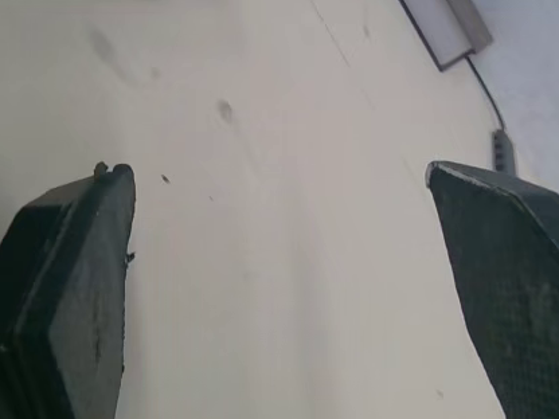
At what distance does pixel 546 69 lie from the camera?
0.64 metres

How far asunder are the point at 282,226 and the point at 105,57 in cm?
9.2

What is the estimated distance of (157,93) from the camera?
17.5 cm

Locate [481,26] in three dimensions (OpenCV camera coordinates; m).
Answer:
(0.232, -0.212, 0.617)

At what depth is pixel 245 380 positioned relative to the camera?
158 millimetres

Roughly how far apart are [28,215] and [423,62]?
50.7 cm

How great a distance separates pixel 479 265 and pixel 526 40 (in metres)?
0.65

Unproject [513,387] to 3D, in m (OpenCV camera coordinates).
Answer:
(0.032, 0.024, 0.077)

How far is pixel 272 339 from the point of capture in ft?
0.58

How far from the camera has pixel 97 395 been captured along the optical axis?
0.07 metres

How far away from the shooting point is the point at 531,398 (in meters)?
0.07

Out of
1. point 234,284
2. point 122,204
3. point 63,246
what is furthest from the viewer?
point 234,284

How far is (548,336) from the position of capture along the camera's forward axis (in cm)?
6.8

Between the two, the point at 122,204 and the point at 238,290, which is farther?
the point at 238,290

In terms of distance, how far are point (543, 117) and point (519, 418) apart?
0.66 m

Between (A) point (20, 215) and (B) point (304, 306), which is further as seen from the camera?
(B) point (304, 306)

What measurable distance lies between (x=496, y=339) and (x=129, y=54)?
140 millimetres

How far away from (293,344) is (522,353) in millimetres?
118

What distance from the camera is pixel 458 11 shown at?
1.711 feet

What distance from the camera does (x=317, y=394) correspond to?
18.6cm

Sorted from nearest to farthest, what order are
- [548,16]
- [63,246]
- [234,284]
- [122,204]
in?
[63,246] → [122,204] → [234,284] → [548,16]

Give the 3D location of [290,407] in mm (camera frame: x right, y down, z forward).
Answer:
(3, 63, 172)

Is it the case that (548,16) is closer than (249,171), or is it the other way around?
(249,171)
